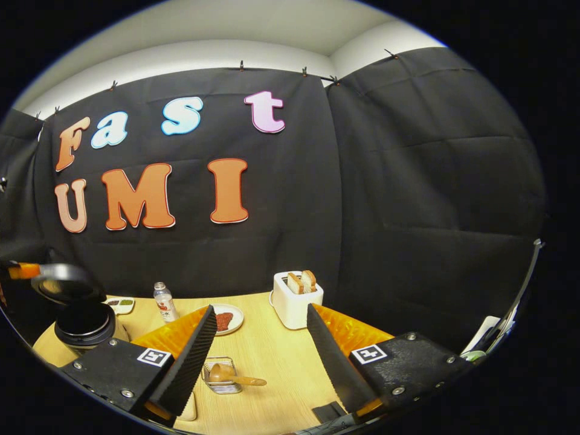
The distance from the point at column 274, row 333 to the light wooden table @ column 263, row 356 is 12.7 cm.
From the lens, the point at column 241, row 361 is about 38.2 cm away.
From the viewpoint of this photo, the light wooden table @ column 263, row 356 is 41.2 cm away.
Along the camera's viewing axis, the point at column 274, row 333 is 53.7 cm out.
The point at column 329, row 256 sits 101.2 cm from the camera.
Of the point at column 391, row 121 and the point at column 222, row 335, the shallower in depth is the point at column 222, row 335.
